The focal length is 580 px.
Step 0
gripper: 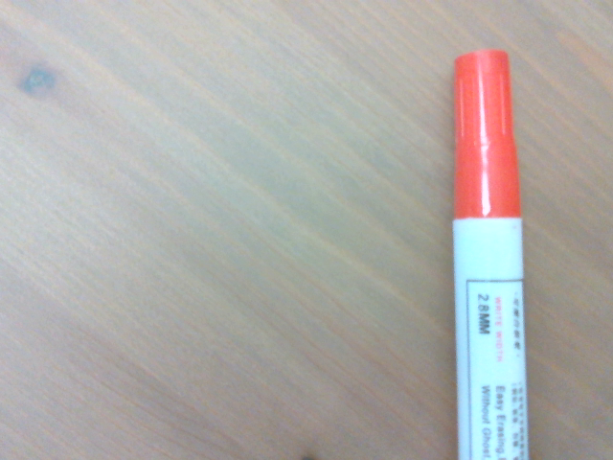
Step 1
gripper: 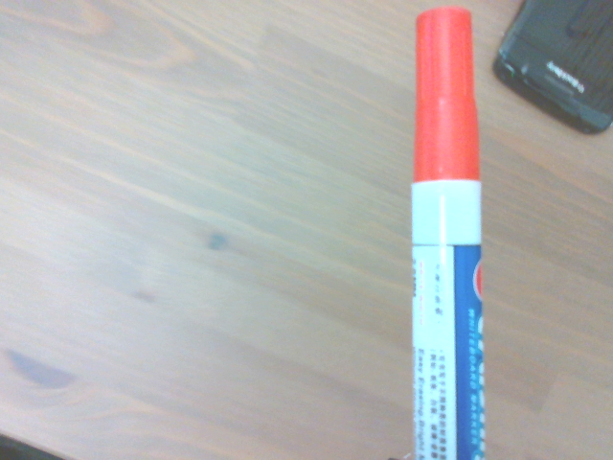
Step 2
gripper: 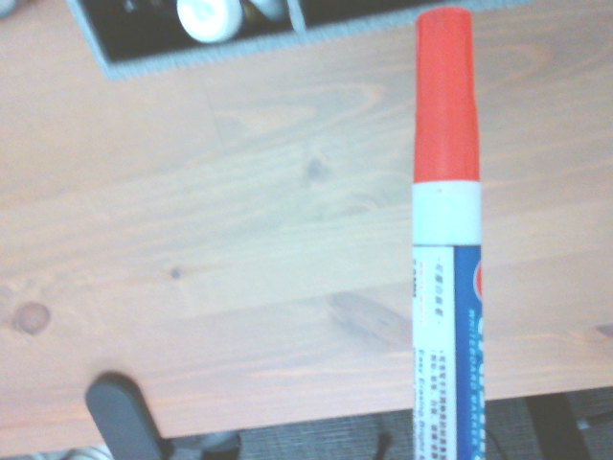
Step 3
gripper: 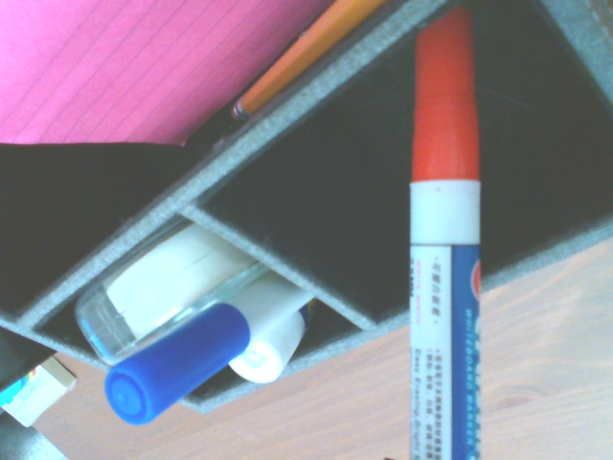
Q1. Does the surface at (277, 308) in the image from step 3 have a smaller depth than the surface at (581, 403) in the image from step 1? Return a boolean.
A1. true

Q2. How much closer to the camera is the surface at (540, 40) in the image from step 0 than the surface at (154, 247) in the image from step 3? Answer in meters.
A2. 0.029

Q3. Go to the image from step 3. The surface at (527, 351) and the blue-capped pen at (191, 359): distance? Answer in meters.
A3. 0.165

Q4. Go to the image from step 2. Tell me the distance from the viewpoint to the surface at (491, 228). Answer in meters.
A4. 0.327

